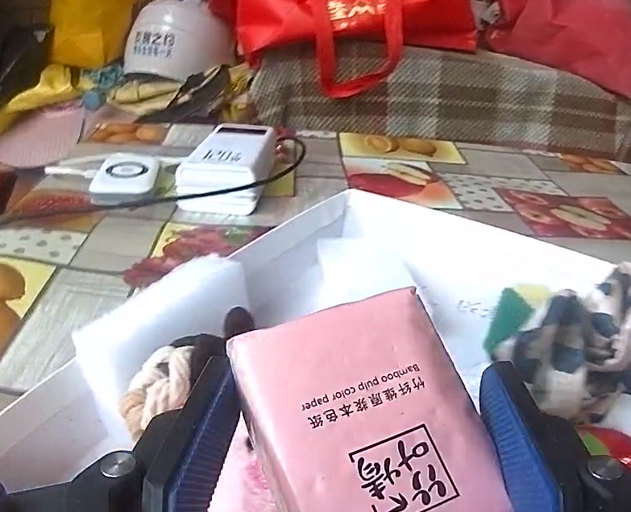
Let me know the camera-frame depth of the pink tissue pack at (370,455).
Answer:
94 mm
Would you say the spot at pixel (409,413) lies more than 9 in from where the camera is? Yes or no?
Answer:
No
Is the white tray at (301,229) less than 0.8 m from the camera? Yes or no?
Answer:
Yes
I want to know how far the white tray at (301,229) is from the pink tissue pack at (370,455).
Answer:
224 mm
